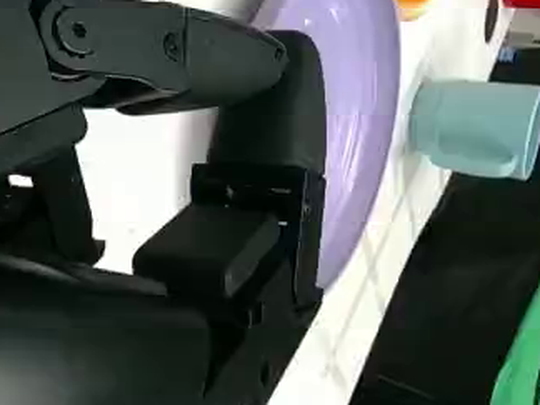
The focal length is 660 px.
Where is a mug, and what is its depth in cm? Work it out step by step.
Pixel: (477, 129)
Edge pixels: (473, 175), (480, 80)
Apparent size = sqrt((480 - 473)^2 + (175 - 80)^2) = 95 px
Physical size: about 8.1 cm
Depth = focal length * physical size / apparent size = 660 * 8.1 / 95 = 56.3 cm
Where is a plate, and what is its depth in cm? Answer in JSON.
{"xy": [350, 100], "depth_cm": 41.1}
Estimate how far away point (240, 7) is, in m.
0.300
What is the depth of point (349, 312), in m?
0.519
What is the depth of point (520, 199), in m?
1.005
